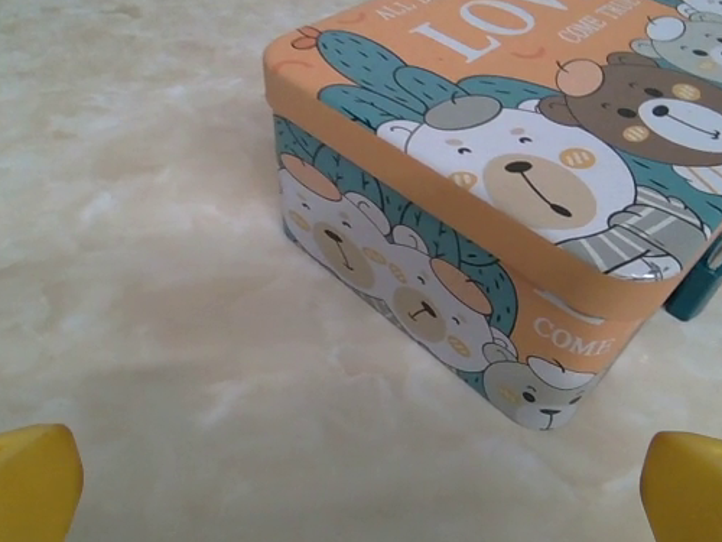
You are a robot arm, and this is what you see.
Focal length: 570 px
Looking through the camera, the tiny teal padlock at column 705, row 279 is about 18.3cm away.
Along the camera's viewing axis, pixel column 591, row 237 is 11.8cm out.
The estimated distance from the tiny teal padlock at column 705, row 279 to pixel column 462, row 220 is 10.0cm.
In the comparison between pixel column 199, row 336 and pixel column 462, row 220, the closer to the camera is pixel column 462, row 220.
